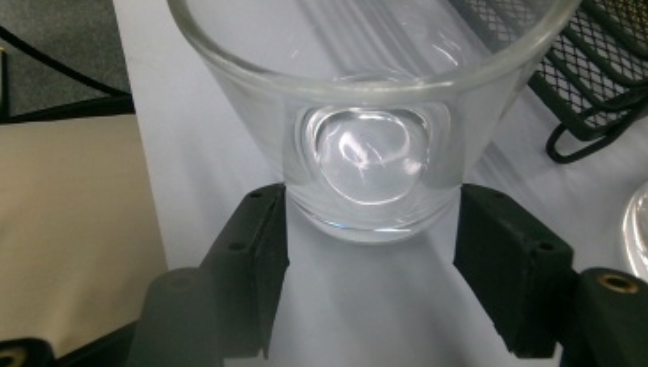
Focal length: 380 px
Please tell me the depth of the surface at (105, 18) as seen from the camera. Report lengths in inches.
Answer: 48.8 in
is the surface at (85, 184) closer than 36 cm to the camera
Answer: yes
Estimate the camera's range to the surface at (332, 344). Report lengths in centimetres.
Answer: 11.9 cm
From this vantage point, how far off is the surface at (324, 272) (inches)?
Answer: 5.1 in
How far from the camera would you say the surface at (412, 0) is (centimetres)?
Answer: 17.5 cm
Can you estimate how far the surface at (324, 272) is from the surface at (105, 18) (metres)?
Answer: 1.421 m
